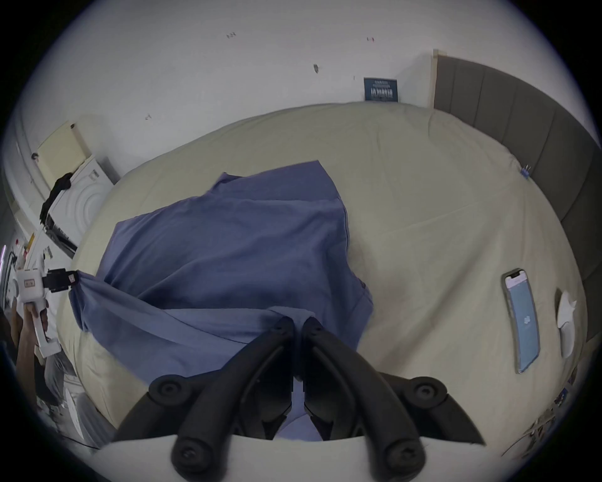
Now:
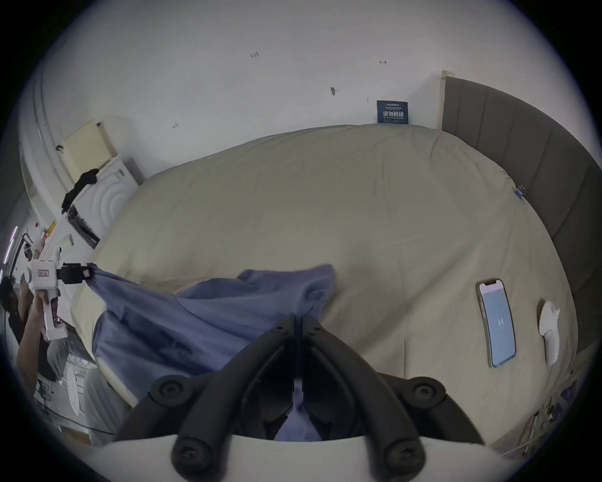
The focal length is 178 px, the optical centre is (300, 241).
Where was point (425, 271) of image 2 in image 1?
[448, 264]
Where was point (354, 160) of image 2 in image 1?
[343, 134]
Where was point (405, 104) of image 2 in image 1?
[395, 81]
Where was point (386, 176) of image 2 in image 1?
[383, 150]
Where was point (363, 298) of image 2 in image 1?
[373, 307]
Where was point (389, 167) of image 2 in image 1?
[385, 141]
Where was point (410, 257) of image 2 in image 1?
[428, 246]
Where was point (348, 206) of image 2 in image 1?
[341, 185]
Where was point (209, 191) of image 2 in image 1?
[178, 181]
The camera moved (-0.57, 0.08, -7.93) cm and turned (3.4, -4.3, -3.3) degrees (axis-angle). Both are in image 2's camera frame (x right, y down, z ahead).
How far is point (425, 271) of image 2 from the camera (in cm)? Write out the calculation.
In image 1: (448, 264)
Lens distortion: too large to triangulate
Depth ~ 22.9 cm
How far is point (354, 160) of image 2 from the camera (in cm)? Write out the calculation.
In image 1: (343, 134)
Lens distortion: too large to triangulate
Depth ~ 46.4 cm
